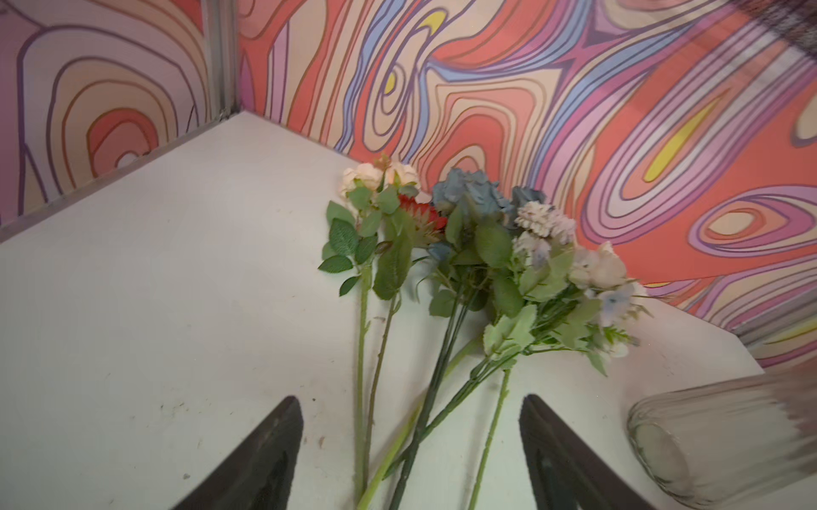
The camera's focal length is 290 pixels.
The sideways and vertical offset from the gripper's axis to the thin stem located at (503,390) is 10.0 cm to the right and 17.0 cm down.
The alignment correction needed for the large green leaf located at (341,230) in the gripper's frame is 8.4 cm to the left and 5.4 cm down.
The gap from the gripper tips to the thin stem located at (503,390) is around 24.5 cm.
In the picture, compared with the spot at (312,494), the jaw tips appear higher.
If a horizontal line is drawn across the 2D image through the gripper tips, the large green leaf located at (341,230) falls above it.
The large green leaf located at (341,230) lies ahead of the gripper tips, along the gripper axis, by 27.7 cm.
